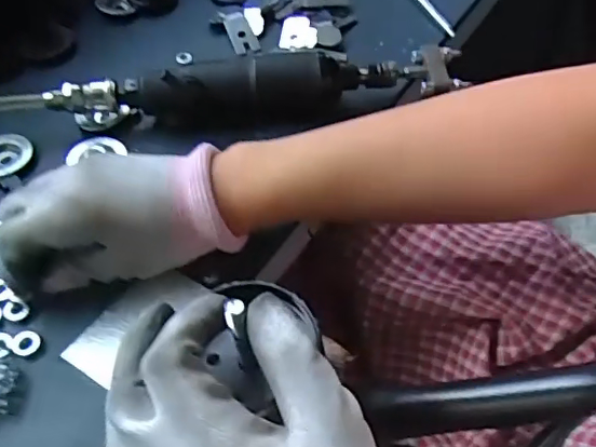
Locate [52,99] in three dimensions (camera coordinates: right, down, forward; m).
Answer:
(-0.167, -0.084, 0.410)

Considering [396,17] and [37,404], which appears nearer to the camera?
[37,404]

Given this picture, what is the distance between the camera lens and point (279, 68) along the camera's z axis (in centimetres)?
41.4

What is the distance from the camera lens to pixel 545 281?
403 mm

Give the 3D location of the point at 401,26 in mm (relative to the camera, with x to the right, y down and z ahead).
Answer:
(84, -160, 490)

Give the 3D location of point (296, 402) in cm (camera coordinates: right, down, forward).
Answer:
(-0.1, 6.5, 22.1)

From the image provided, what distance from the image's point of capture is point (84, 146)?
1.317 ft

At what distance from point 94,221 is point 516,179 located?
0.223 meters

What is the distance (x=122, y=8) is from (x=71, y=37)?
0.053 metres

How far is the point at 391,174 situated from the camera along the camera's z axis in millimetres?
331

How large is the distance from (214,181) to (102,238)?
66mm

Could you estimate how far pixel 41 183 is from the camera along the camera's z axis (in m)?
0.319

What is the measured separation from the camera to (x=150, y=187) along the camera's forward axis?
12.15 inches

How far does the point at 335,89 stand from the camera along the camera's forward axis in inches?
16.62

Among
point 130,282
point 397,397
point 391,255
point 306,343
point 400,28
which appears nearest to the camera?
point 306,343

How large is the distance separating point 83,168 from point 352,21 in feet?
0.918

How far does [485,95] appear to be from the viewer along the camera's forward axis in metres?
0.324

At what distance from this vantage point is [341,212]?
0.342m

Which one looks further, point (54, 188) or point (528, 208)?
point (528, 208)

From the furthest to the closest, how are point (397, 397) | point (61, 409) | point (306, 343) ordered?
1. point (61, 409)
2. point (397, 397)
3. point (306, 343)

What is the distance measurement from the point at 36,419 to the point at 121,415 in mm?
102

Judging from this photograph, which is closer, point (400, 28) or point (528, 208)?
point (528, 208)

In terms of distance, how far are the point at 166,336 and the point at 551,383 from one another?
0.480 ft
